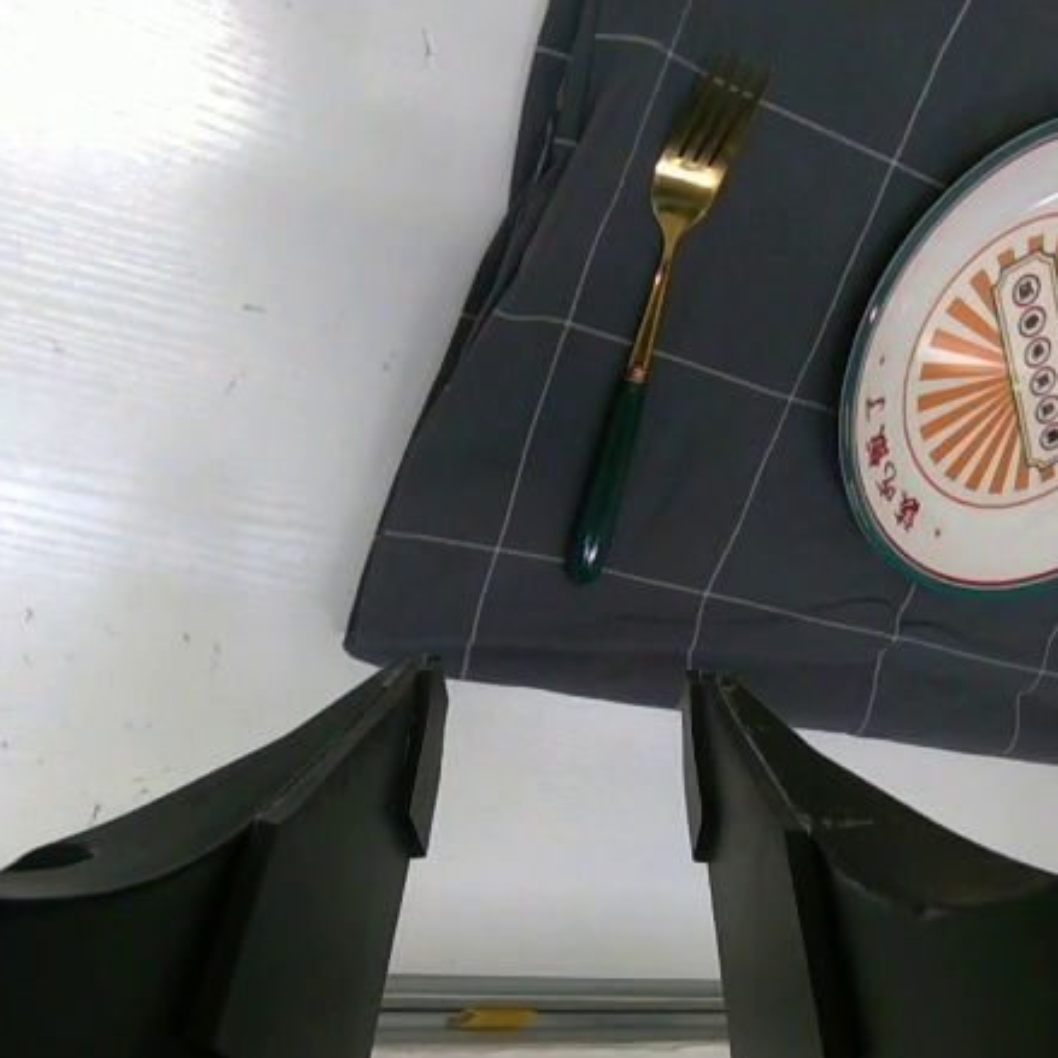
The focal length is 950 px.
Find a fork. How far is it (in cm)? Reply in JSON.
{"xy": [709, 128], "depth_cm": 30.8}
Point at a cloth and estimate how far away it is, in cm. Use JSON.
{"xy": [743, 572], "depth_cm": 40.1}
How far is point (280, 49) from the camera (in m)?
0.272
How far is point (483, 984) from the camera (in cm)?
48.4
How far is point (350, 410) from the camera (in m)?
0.327
